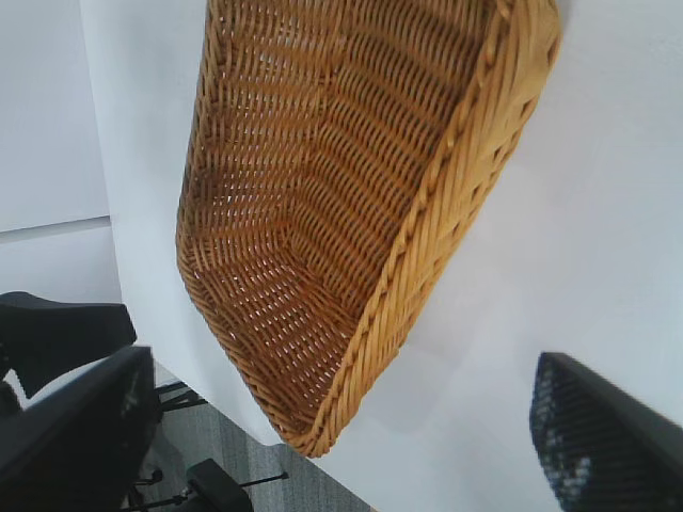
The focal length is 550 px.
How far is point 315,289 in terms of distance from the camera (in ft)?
1.283

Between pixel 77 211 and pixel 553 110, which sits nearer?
pixel 553 110

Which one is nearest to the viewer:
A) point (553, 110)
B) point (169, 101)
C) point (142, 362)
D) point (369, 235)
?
point (142, 362)

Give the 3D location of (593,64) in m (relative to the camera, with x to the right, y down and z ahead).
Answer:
(0.102, -0.079, 0.234)

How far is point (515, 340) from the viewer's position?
0.951 ft

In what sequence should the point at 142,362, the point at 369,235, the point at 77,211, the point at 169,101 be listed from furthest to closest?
the point at 77,211
the point at 169,101
the point at 369,235
the point at 142,362

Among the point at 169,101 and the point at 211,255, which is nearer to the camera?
the point at 211,255

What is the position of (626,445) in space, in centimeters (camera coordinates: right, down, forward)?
(4.3, 3.1, 8.7)

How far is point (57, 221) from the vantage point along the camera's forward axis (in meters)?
0.747

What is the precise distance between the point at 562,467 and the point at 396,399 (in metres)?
0.272

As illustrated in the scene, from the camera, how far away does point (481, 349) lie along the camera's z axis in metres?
0.308

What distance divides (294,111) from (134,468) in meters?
0.273

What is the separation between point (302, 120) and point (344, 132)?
0.097 feet

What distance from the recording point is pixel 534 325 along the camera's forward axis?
0.279 metres

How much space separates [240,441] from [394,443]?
77.57 inches

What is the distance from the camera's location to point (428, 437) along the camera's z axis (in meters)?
0.357

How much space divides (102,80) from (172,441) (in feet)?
8.133

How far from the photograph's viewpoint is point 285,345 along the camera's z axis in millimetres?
353

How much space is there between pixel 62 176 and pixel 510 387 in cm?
67.9

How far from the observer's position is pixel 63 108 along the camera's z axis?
0.710 m

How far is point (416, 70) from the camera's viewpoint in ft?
0.982

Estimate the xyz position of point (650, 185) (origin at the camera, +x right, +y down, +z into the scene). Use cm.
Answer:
(12.2, -2.7, 22.6)
